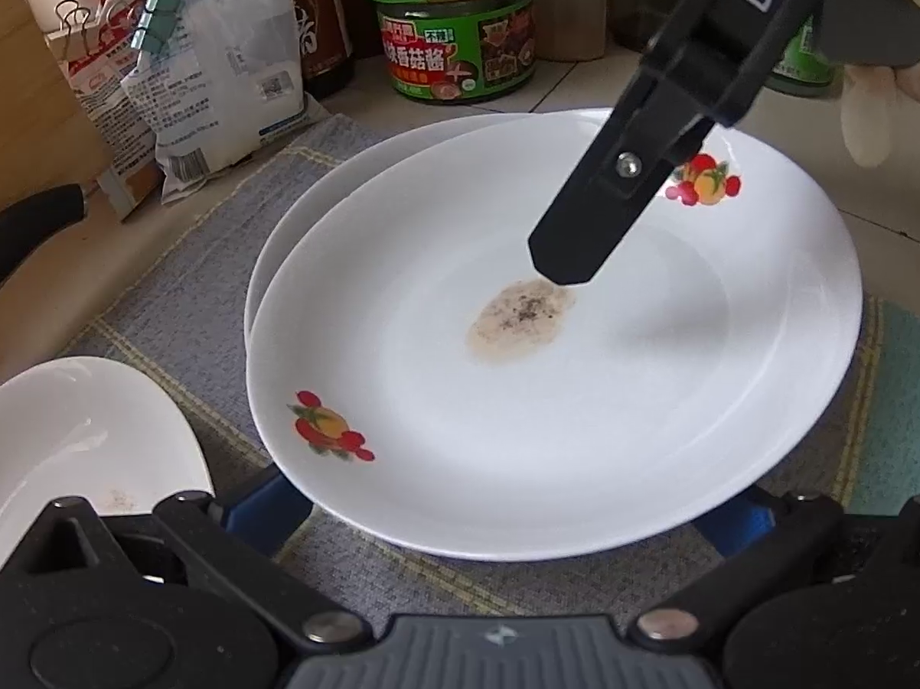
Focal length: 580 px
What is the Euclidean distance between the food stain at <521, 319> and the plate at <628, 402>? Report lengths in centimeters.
4.3 centimeters.

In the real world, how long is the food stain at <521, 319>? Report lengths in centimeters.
3.8 centimeters.

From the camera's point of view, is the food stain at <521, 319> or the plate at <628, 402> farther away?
The food stain.

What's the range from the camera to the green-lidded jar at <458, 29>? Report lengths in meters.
0.290 meters.

